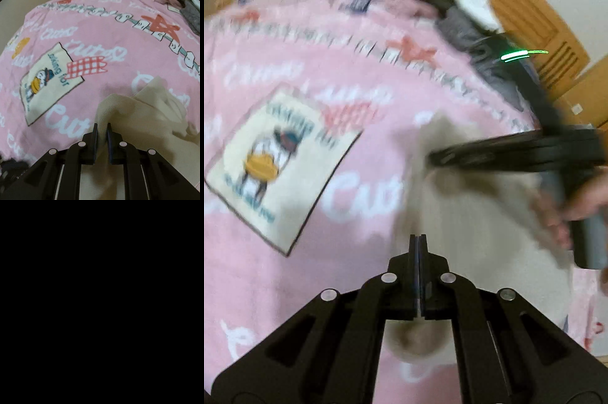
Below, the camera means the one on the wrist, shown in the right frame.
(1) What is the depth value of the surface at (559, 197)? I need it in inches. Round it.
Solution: approx. 5 in
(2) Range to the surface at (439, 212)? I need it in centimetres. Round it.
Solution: approx. 22 cm
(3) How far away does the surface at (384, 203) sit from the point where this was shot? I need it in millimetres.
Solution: approx. 205 mm
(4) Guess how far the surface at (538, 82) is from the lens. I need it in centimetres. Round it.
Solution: approx. 9 cm
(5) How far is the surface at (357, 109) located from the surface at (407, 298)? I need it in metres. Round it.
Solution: approx. 0.24 m
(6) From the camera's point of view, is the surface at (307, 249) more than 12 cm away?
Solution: yes
